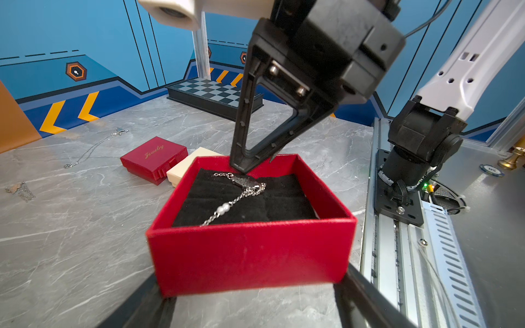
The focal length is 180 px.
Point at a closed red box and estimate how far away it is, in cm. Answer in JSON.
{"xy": [154, 157], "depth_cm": 34.7}
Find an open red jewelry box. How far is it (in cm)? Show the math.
Pixel: (250, 255)
Endpoints: (147, 230), (351, 212)
Apparent span = √((351 - 147)² + (230 - 212)²) = 205 px
Physical span ≈ 7.7 cm
Distance = focal length · physical span / apparent span = 180 · 7.7 / 205 = 6.8 cm
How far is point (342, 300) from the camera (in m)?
0.087
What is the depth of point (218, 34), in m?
0.752
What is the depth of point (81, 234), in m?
0.266
